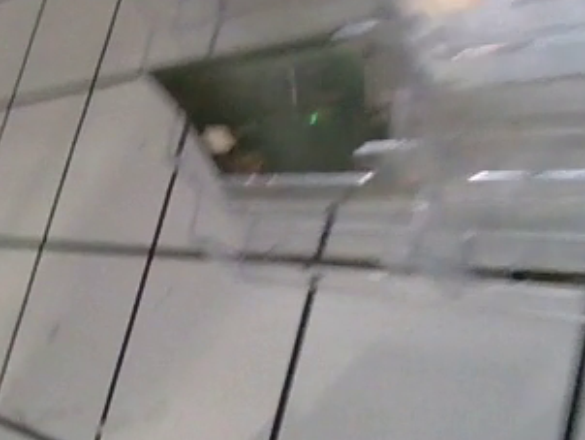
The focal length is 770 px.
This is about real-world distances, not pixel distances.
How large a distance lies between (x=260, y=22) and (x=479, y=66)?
174 mm

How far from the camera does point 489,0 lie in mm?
196

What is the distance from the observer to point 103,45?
0.455m

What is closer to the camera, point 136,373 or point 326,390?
point 326,390

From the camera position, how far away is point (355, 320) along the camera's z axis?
10.66 inches

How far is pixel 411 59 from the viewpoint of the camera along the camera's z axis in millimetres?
218

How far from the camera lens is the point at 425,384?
246 mm

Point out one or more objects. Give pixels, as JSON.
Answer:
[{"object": "clear tray", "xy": [431, 214]}]

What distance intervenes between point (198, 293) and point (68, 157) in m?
0.159

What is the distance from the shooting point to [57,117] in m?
0.461

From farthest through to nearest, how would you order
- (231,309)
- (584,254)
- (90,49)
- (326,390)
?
(90,49) → (231,309) → (326,390) → (584,254)

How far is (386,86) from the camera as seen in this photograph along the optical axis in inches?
8.82

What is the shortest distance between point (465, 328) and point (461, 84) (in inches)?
2.96

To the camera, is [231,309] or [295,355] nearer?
[295,355]

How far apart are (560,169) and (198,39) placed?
0.210 meters

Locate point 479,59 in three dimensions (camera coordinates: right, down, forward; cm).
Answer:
(4.7, -4.1, 20.9)

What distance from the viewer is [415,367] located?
250mm

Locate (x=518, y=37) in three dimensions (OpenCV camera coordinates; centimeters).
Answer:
(5.4, -4.4, 20.0)
